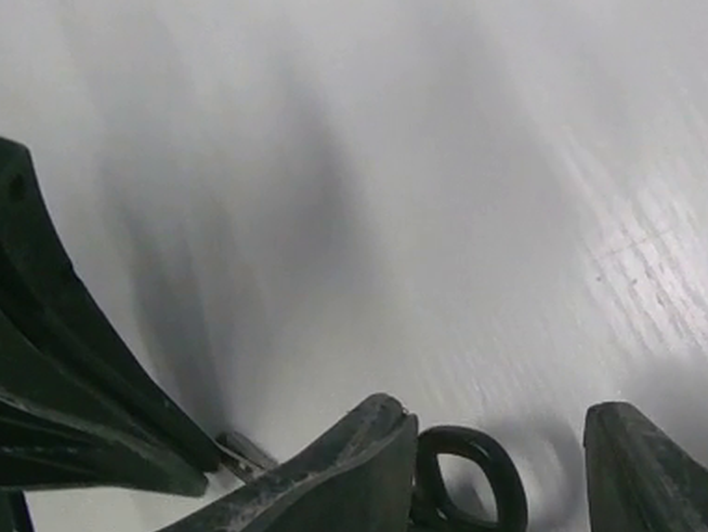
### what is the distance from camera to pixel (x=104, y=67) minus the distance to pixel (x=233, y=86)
Approximately 5.8 centimeters.

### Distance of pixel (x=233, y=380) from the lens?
Approximately 28.0 centimeters.

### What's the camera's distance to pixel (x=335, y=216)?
Approximately 24.9 centimeters.

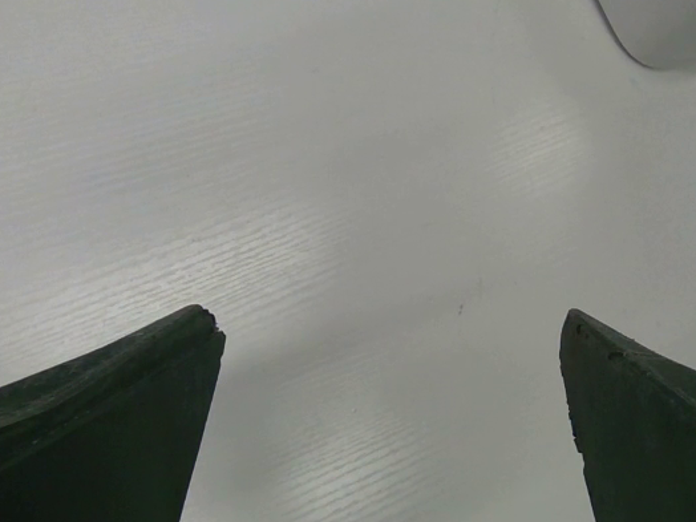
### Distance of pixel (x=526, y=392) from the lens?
Approximately 31.8 centimeters.

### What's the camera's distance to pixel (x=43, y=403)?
Approximately 8.9 centimeters.

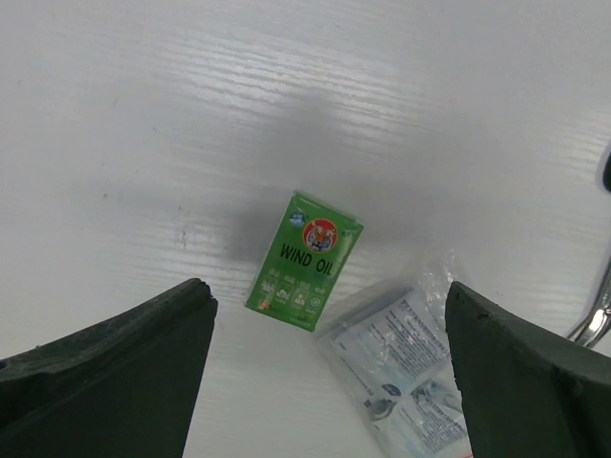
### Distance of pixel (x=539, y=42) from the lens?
Approximately 18.8 centimeters.

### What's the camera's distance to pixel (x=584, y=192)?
Approximately 20.4 centimeters.

